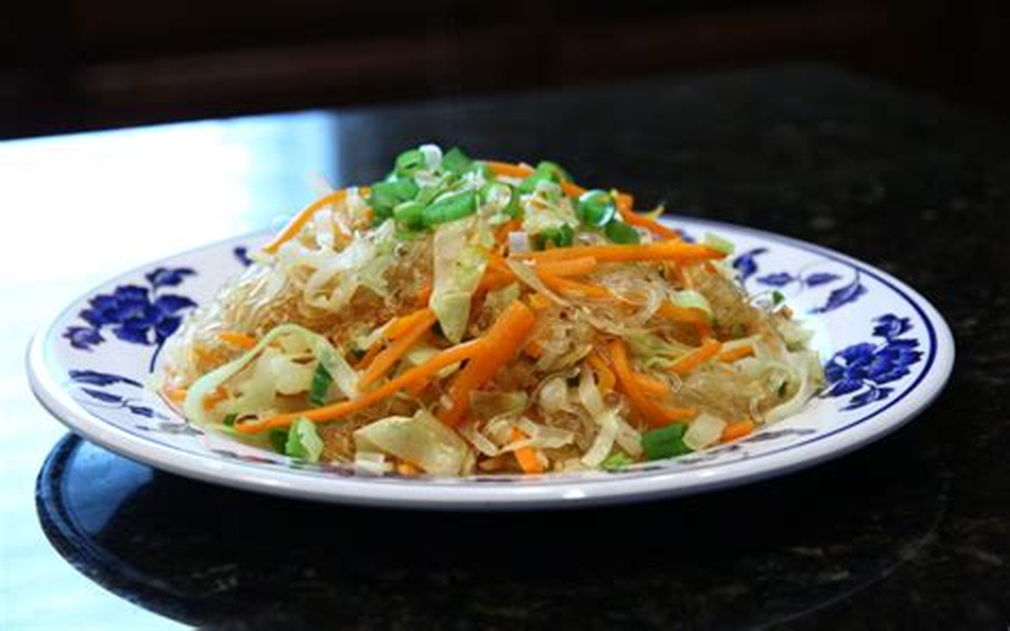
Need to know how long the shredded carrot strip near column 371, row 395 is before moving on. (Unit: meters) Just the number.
0.070
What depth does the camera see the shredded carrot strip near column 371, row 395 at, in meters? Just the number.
0.620
